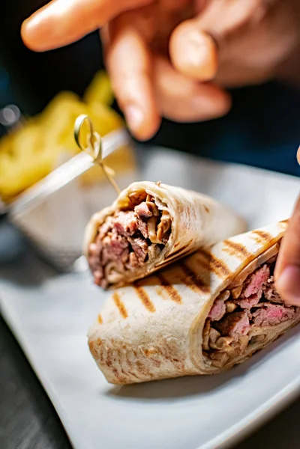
1. How far away from the viewer does the grilled tortilla wrap at (153, 231) sit? Reply in plain English.
Depth: 16.4 inches.
2. Would the grilled tortilla wrap at (153, 231) go between two walls 1 inch apart?
No.
